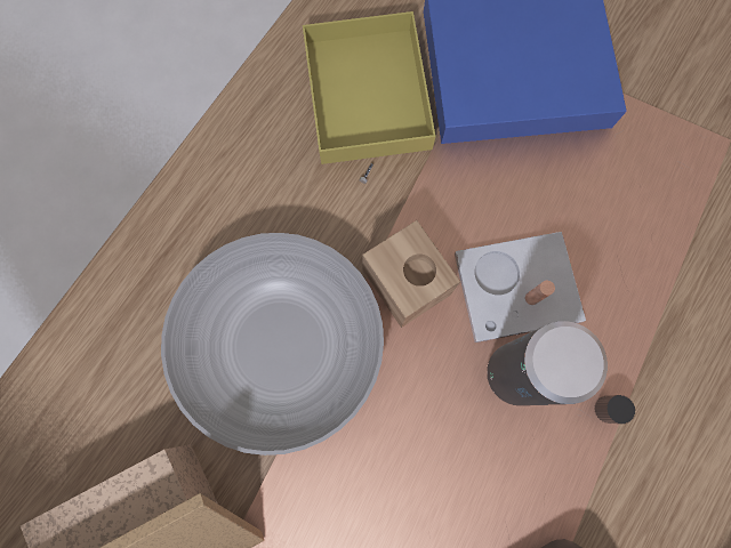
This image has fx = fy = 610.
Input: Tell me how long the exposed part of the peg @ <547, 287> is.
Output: 4.6 cm
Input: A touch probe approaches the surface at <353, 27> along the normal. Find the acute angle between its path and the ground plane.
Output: 0 deg
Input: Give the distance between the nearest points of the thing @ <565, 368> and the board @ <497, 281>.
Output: 0.6 cm
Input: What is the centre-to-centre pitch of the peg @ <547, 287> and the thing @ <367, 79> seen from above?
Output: 24.2 cm
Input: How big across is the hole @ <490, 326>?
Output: 0.9 cm
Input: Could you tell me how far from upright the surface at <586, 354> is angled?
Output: 90 deg
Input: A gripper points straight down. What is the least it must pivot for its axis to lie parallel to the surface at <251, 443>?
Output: 29 deg
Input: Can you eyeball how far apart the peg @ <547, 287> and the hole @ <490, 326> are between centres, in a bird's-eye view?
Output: 4.4 cm
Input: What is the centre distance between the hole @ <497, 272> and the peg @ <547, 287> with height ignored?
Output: 3.6 cm
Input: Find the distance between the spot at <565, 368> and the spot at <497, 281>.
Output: 15.8 cm
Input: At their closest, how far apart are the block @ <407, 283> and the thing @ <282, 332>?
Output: 0.8 cm
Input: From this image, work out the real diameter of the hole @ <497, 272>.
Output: 3.9 cm
